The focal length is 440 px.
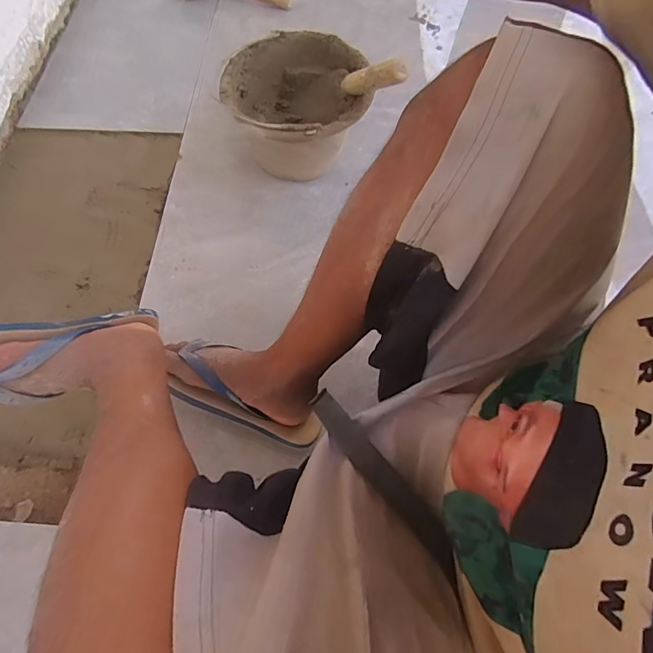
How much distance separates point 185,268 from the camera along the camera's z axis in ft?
2.378

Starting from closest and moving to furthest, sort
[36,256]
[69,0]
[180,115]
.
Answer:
[36,256], [180,115], [69,0]

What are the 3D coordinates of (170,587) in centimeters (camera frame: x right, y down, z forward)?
(-8.7, 14.2, 24.6)

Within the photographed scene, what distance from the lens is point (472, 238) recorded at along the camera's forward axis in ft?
1.013

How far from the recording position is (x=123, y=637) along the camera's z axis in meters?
0.216

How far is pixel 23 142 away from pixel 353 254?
83.6 centimetres

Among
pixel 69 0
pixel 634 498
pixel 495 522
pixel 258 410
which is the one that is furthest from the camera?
pixel 69 0

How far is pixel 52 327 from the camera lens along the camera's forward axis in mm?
463

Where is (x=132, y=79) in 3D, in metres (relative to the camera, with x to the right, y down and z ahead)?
(-0.448, -0.572, 0.937)

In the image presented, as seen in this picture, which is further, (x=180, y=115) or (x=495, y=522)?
(x=180, y=115)

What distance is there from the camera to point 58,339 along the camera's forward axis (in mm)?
452

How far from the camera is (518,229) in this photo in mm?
301

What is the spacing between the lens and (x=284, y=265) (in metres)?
0.743

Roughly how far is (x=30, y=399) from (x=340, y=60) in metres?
0.715

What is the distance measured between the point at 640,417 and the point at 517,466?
84 mm

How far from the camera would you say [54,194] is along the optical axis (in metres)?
0.788

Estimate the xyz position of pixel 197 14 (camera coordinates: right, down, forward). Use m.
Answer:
(-0.329, -0.800, 1.039)

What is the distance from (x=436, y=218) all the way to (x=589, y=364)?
13.4 cm

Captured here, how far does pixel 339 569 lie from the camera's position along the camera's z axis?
286 mm

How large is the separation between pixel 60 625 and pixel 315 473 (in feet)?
0.637

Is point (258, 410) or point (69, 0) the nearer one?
point (258, 410)

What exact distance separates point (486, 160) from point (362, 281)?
14.8cm

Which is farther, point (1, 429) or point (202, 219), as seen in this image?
point (202, 219)
